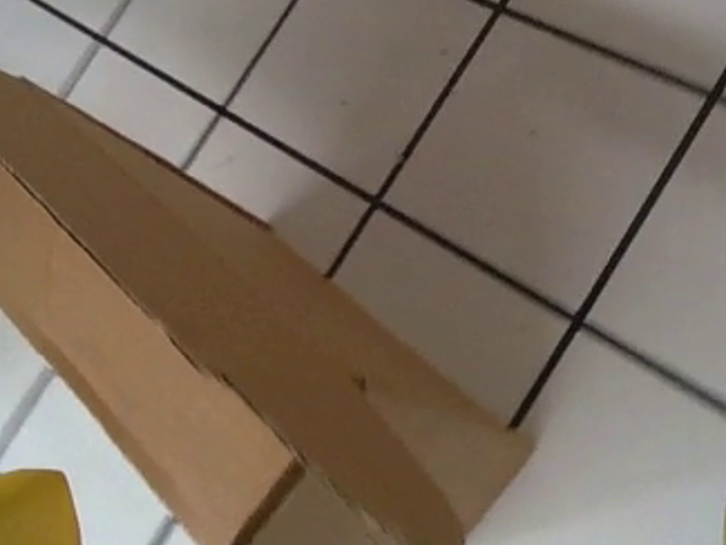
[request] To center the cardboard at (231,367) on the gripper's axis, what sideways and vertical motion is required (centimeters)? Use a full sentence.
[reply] In gripper coordinates, pointing the fingers straight at the cardboard at (231,367) calls for a shift of 2.7 centimetres left and 2.4 centimetres down.
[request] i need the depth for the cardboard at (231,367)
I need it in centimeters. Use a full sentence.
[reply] In camera coordinates, the cardboard at (231,367) has a depth of 15.3 centimetres.
